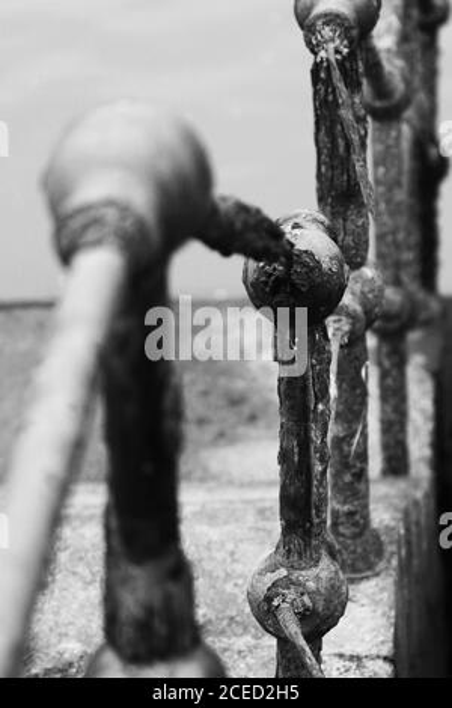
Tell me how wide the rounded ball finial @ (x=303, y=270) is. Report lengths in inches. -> ~3.1 in
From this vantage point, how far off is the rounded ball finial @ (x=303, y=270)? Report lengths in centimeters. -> ~136.6 cm
